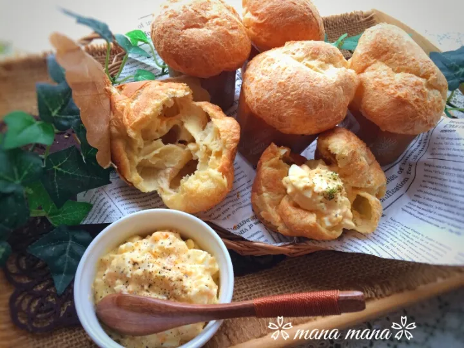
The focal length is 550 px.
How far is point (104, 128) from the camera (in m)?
0.32
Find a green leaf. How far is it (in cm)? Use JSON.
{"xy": [70, 175], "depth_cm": 30.9}
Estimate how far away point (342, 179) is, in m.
0.33
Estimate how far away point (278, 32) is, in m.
0.36
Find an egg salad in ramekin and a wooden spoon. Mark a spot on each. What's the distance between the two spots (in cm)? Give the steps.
Egg salad in ramekin: at (158, 280), depth ≈ 28.2 cm
Wooden spoon: at (185, 313), depth ≈ 27.0 cm
Difference across the image ≈ 2.1 cm
Depth difference = 28.2 − 27.0 = 1.2 cm
Straight-line distance = √(difference across the image² + depth difference²) = √(2.1² + 1.2²) = 2.4 cm
